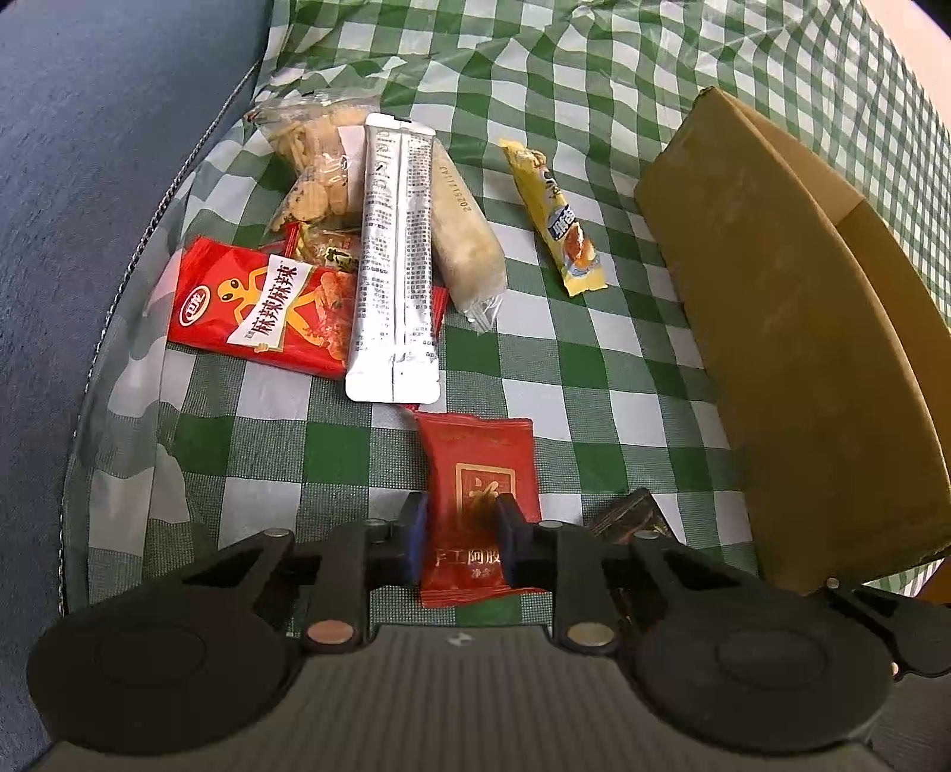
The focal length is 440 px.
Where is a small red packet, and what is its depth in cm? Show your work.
Pixel: (476, 463)
Endpoints: (475, 416), (480, 602)
Span in the image = sqrt((480 - 475)^2 + (602 - 416)^2) = 186 px
Actual span ≈ 7.3 cm
Distance = focal length * actual span / span in the image = 440 * 7.3 / 186 = 17.3 cm
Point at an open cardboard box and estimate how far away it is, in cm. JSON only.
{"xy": [802, 357], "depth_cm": 19.2}
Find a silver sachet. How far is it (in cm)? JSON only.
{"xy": [395, 267], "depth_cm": 19.7}
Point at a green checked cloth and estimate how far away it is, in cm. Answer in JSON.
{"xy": [595, 379], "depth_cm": 23.7}
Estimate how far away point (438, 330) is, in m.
0.211
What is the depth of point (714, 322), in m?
0.263
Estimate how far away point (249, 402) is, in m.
0.179
